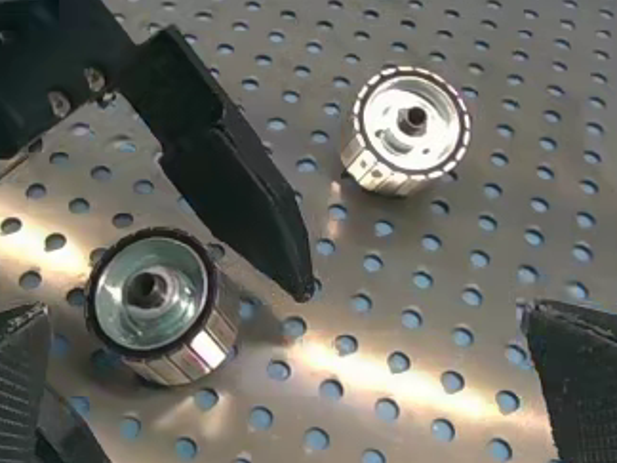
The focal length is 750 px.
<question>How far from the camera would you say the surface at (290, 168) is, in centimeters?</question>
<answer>approx. 29.8 cm</answer>
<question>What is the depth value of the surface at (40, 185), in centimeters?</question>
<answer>approx. 27.1 cm</answer>
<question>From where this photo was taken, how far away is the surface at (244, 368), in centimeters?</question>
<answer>approx. 24.0 cm</answer>
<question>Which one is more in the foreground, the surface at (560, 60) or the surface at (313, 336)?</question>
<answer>the surface at (313, 336)</answer>
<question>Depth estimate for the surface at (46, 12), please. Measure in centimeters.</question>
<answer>approx. 14.9 cm</answer>
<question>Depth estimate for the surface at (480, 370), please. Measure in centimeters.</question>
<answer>approx. 25.7 cm</answer>
